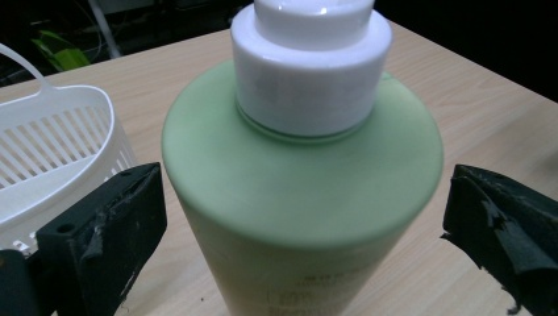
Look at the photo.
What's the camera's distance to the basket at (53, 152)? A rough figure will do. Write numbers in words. Twenty-five centimetres
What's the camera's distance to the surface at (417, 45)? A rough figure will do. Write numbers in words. Forty-nine centimetres
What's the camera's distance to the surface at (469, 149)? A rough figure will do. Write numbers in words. Thirty-three centimetres
